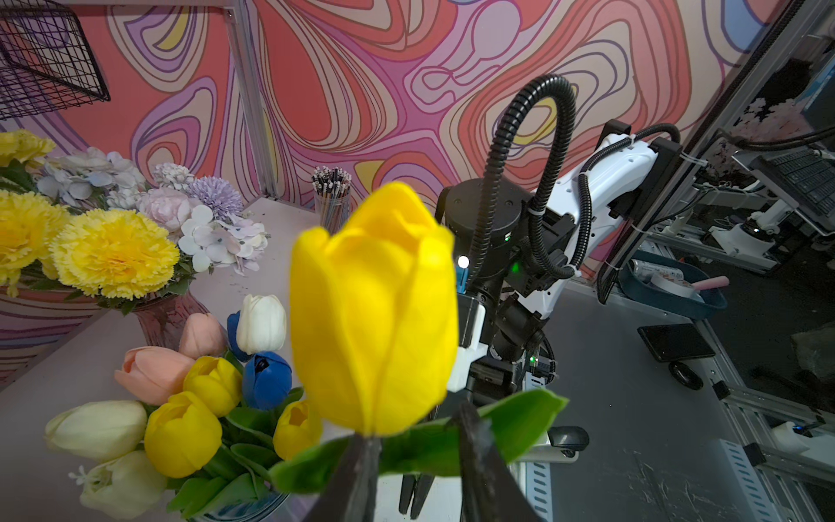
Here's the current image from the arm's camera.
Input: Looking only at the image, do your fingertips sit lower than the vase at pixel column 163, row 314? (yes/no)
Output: yes
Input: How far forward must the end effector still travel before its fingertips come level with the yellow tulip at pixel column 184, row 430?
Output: approximately 1.7 in
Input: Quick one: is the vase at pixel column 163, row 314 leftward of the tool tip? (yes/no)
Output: yes
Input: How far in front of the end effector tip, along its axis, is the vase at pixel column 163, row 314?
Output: approximately 9.3 in
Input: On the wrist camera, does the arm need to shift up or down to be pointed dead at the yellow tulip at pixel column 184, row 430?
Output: down
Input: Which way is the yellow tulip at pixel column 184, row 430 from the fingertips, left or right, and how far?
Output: left 5.3 in
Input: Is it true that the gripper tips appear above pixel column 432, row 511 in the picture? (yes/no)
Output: yes
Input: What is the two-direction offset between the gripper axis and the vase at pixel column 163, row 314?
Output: left 12.8 in and down 5.5 in
